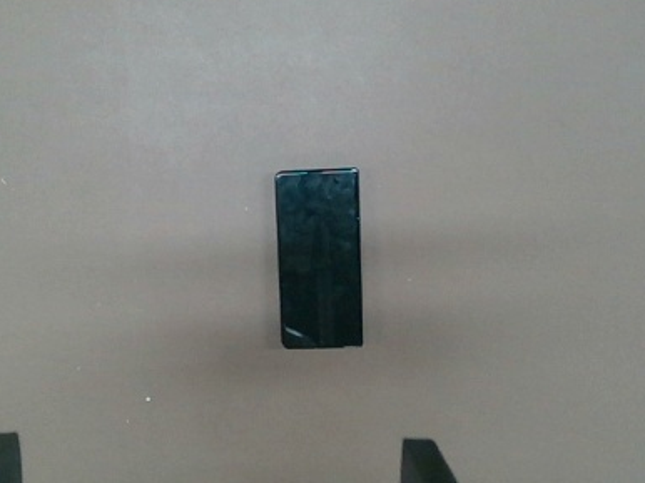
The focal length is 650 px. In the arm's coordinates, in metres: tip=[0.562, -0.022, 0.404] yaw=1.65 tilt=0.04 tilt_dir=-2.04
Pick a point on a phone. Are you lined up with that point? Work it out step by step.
Phone: at (316, 199)
Going straight down, the gripper lands at: (259, 242)
Offset right in the image ≈ 0.050 m
Offset up in the image ≈ 0.037 m
Image right, in the arm's axes = (cos(yaw), sin(yaw)) = (cos(1.65), sin(1.65)) = (-0.079, 0.997)
Image up, in the arm's axes = (-sin(yaw), cos(yaw)) = (-0.997, -0.079)
Move = offset right · image right + offset up · image up = 0.050 · (-0.079, 0.997) + 0.037 · (-0.997, -0.079) = (-0.041, 0.047) m
Goal = tip + move = (0.562, -0.022) + (-0.041, 0.047) = (0.521, 0.025) m
Distance to move = √((-0.041)² + 0.047²) = 0.062 m
Lined up (within 0.02 m)? 0.062 ≥ 0.02, so no
